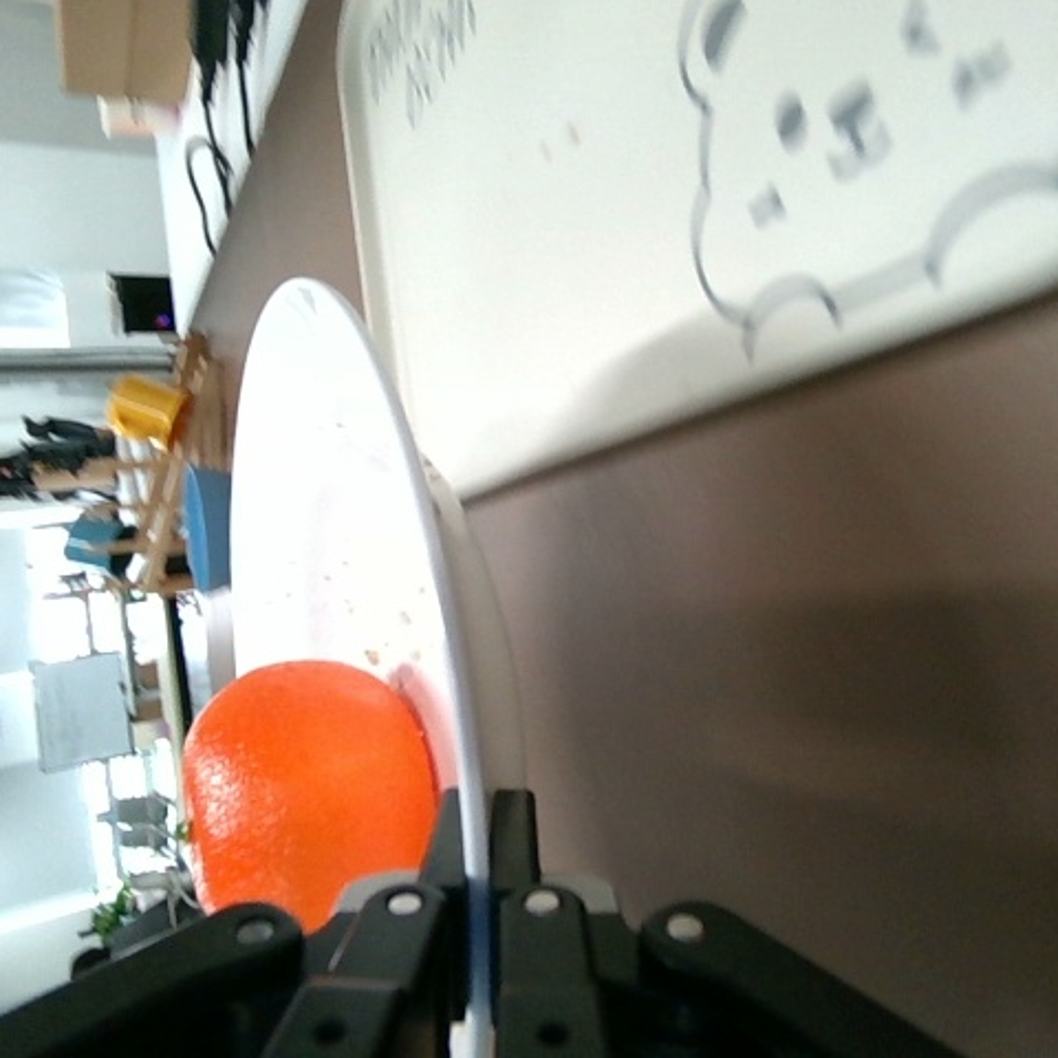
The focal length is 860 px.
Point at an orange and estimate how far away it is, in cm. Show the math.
Pixel: (309, 770)
Opposite edges: (188, 805), (434, 786)
Span in pixels = sqrt((434 - 188)^2 + (805 - 786)^2) = 247 px
True span: about 5.6 cm
Distance from the camera = focal length * true span / span in pixels = 860 * 5.6 / 247 = 19.5 cm
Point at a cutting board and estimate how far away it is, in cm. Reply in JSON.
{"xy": [642, 214], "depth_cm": 25.5}
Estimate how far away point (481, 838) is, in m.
0.134
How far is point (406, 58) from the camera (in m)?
0.398
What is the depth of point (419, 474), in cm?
14.0
